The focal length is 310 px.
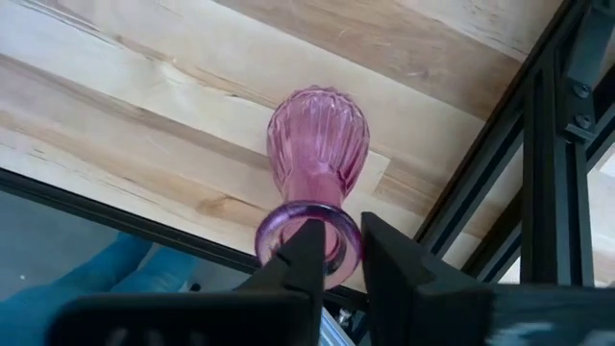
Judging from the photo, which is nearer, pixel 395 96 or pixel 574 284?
pixel 574 284

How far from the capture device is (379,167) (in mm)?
241

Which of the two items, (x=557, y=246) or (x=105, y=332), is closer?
(x=105, y=332)

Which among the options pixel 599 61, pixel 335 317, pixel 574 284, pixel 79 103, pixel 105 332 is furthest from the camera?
pixel 335 317

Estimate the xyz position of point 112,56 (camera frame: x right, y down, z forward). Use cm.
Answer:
(-14.1, -8.3, 21.7)

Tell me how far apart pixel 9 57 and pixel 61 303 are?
746mm

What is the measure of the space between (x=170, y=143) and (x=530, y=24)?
0.864ft

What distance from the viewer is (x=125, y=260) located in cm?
103.1

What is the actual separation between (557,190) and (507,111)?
8.0 centimetres

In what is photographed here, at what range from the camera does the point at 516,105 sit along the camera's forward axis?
0.204 metres

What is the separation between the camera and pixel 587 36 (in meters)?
0.172

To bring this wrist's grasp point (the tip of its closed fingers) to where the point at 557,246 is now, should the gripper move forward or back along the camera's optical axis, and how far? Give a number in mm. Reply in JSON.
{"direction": "forward", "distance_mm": 29}

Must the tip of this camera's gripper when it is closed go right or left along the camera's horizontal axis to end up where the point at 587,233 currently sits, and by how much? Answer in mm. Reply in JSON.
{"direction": "right", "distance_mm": 117}

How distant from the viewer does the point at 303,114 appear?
189 mm

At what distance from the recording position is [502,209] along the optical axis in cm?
24.6

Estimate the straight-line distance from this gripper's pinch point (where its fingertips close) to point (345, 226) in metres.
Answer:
0.005

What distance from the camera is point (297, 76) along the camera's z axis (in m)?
0.217

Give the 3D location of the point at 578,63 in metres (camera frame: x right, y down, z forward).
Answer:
(0.147, -0.061, 0.172)

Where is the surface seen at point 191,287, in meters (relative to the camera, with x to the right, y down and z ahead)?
(-0.518, 0.482, 1.313)

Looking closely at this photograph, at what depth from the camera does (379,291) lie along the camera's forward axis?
83 millimetres

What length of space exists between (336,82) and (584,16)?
14.7 centimetres

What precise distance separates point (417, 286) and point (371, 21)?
0.186m

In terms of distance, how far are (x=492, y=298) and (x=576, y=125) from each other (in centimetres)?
17.1

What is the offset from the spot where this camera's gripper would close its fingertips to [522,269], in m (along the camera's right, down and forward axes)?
(0.090, 0.028, 0.040)

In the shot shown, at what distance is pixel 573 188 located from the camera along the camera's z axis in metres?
0.154

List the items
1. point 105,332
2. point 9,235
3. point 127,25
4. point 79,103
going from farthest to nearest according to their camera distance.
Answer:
point 9,235, point 79,103, point 127,25, point 105,332
